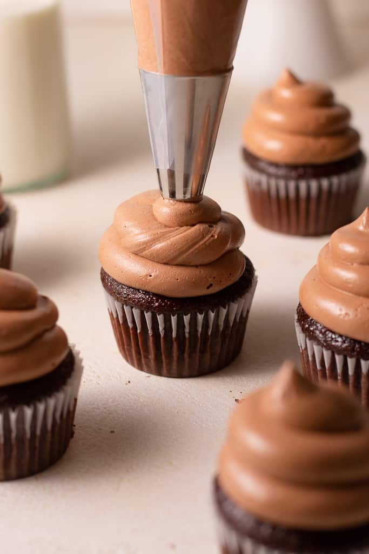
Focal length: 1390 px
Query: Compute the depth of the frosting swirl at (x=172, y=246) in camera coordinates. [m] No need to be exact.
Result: Estimated at 0.59 meters.
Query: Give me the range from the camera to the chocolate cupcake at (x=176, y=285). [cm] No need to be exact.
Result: 59 centimeters.
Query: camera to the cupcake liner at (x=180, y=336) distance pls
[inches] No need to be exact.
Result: It's roughly 24 inches from the lens.
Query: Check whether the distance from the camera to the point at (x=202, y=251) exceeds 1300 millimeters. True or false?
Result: False
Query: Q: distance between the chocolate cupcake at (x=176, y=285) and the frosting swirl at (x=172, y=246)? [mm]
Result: Roughly 17 millimeters.
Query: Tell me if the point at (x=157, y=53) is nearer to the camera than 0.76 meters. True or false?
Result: True
